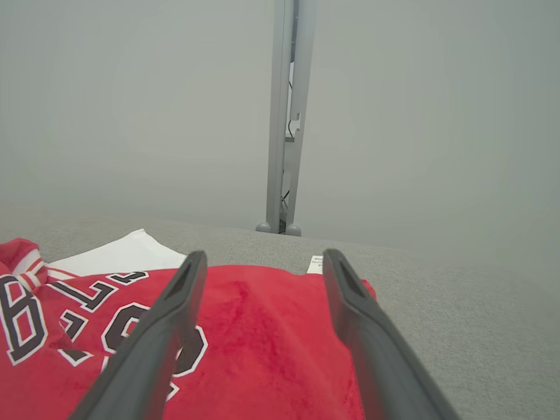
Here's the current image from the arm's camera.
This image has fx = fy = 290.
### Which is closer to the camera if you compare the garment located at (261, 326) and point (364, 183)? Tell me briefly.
Should be the garment located at (261, 326).

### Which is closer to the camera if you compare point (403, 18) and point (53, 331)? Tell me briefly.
Should be point (53, 331).

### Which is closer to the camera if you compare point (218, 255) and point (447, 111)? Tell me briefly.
Should be point (218, 255).

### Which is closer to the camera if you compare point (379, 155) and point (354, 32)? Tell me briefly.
Should be point (354, 32).

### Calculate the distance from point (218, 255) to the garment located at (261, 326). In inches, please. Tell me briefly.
~5.8 inches

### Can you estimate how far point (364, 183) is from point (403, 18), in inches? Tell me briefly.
Best guess: 12.2 inches.

